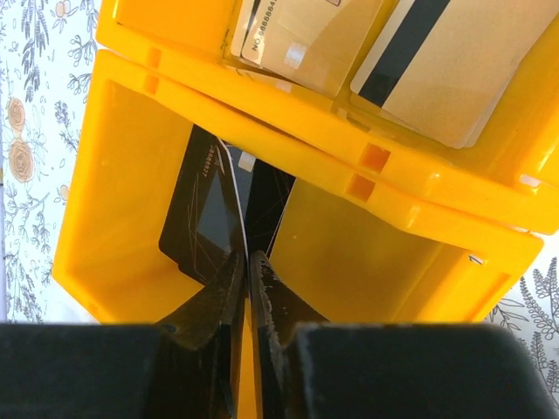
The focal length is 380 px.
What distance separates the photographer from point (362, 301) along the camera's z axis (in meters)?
0.195

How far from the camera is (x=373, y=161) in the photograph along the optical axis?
4.27 inches

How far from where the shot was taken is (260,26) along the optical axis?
18.6cm

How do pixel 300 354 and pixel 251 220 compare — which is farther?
pixel 251 220

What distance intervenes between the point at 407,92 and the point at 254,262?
0.342ft

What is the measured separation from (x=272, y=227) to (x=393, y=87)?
9.0 centimetres

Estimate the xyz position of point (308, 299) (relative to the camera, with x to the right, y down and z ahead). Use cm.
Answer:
(1.5, 4.9, 20.7)

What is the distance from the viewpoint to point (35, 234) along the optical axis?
0.326 metres

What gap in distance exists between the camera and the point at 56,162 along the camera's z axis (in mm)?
296

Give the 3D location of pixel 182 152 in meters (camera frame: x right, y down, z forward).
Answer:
(-0.055, -0.032, 0.210)

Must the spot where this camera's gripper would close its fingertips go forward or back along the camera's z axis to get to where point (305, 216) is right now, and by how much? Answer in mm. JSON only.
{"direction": "forward", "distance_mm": 52}

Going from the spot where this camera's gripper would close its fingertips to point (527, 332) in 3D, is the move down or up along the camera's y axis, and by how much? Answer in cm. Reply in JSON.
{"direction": "down", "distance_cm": 3.3}

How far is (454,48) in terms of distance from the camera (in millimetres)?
162

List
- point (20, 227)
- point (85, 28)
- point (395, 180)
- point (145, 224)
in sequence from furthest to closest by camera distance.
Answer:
1. point (20, 227)
2. point (85, 28)
3. point (145, 224)
4. point (395, 180)

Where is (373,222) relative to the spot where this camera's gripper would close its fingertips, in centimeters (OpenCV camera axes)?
(5.8, -1.4, 3.8)

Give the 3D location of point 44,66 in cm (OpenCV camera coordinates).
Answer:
(-18.5, -11.3, 28.4)

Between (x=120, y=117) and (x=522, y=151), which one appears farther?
(x=120, y=117)

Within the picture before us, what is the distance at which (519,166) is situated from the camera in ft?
0.401

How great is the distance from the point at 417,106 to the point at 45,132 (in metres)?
0.283

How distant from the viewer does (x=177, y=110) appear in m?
0.136

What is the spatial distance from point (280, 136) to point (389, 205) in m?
0.039

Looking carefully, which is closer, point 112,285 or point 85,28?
point 112,285

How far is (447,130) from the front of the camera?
0.167 metres

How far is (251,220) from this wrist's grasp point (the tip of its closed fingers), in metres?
0.053

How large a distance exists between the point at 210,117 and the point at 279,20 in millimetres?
83

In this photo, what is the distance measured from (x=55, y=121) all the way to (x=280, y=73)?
208 mm

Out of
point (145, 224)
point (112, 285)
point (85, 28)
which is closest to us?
point (112, 285)
